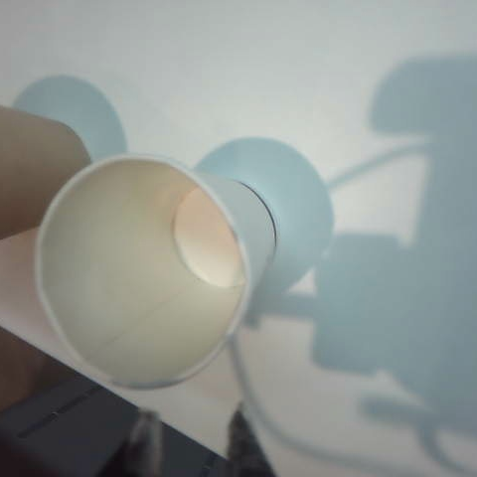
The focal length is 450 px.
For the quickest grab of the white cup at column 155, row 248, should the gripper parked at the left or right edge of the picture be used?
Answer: left
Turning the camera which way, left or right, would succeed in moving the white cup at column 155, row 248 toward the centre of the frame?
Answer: left
